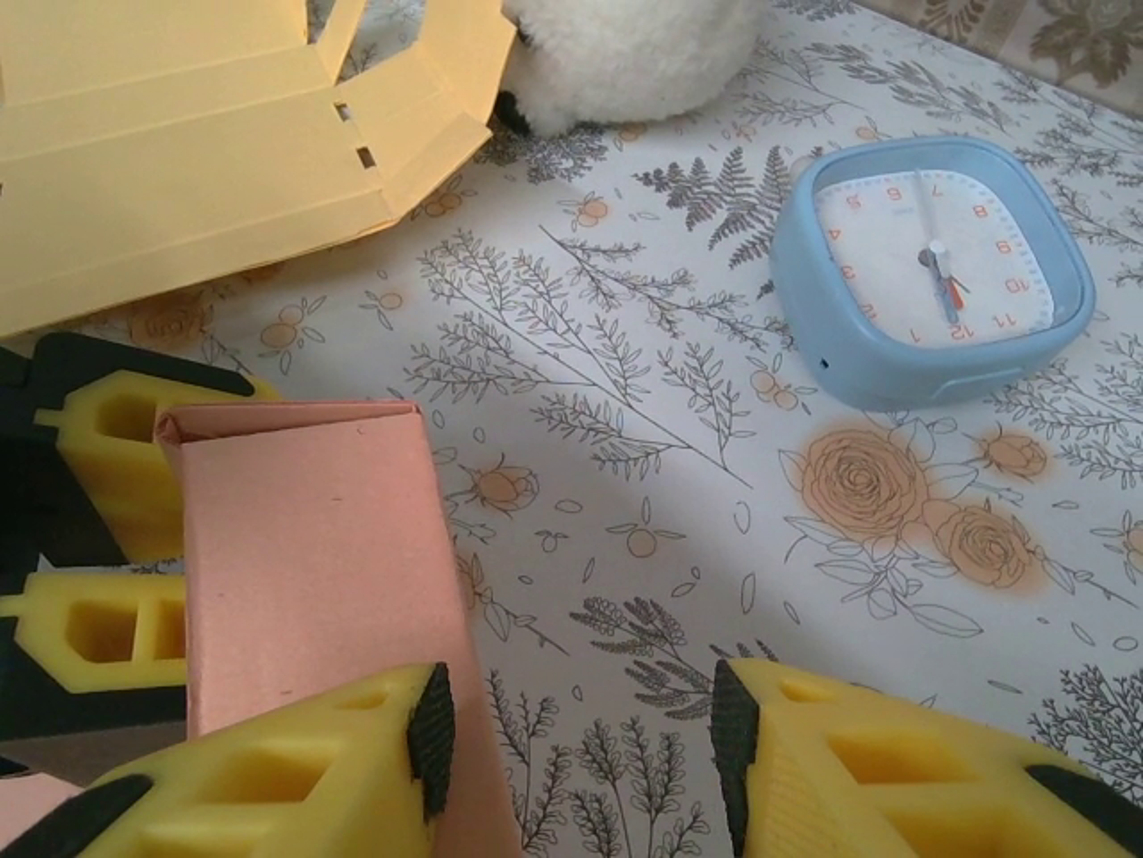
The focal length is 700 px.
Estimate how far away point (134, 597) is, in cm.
11.1
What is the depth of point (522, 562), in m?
0.213
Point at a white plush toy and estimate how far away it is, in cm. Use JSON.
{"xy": [593, 61], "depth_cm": 26.3}
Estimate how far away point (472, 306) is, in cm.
26.5
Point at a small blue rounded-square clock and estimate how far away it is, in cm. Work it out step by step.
Location: (931, 272)
Opposite edges: (786, 319), (1059, 217)
Span in the image = sqrt((1059 - 786)^2 + (319 - 217)^2) = 291 px
Physical span: about 9.8 cm
Depth = focal length * physical span / span in the image = 700 * 9.8 / 291 = 23.6 cm
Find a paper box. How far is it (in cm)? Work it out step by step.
Location: (324, 585)
Opposite edges: (189, 648), (466, 619)
Span in the image = sqrt((466 - 189)^2 + (648 - 619)^2) = 279 px
Physical span: about 3.8 cm
Depth = focal length * physical span / span in the image = 700 * 3.8 / 279 = 9.5 cm
